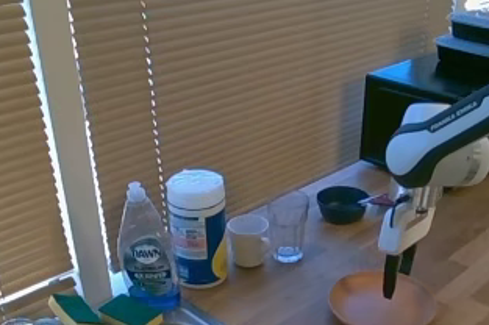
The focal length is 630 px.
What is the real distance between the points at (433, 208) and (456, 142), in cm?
32.0
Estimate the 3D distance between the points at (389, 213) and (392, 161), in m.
0.11
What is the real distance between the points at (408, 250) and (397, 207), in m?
0.16
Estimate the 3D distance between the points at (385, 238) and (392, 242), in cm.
1.5
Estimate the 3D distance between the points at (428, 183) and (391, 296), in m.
0.25
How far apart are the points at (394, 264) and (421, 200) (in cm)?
12.1
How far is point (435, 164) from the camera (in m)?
0.94
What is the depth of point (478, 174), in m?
1.00
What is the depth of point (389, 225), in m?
1.06
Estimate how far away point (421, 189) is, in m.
1.08
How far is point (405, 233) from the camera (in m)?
1.09
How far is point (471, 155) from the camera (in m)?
0.98
